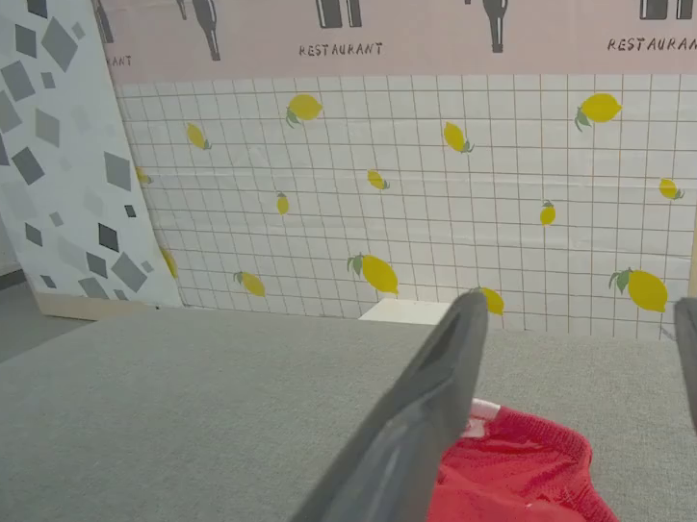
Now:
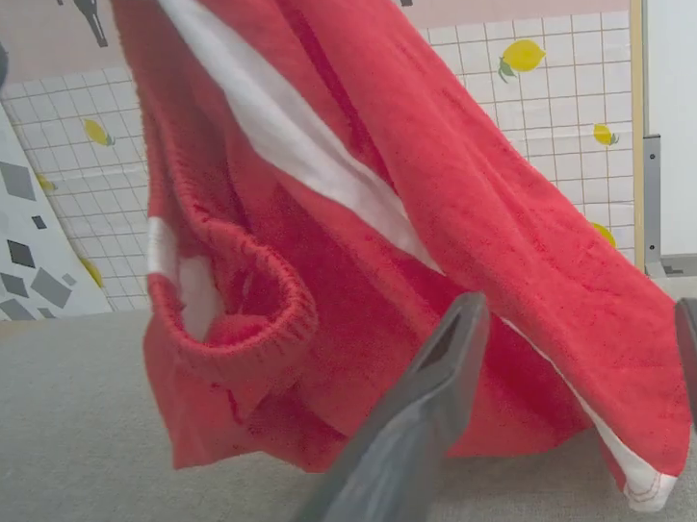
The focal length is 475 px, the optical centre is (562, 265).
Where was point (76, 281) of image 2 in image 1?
[153, 268]
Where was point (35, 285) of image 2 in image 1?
[115, 268]
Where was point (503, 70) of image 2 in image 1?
[580, 119]
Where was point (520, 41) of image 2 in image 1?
[599, 94]
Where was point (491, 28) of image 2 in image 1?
[573, 79]
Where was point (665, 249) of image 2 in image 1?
out of view
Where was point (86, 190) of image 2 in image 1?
[177, 187]
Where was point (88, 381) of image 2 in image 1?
[173, 379]
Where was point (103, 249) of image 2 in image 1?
[183, 243]
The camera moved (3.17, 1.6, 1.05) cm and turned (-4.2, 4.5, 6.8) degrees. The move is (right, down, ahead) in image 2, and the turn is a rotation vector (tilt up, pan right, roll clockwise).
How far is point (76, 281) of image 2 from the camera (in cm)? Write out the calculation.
Same point in image 1: (153, 268)
Lens distortion: too large to triangulate
Estimated depth: about 105.9 cm
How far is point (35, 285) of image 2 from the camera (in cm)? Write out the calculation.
Same point in image 1: (115, 268)
Lens distortion: too large to triangulate
Estimated depth: about 107.5 cm
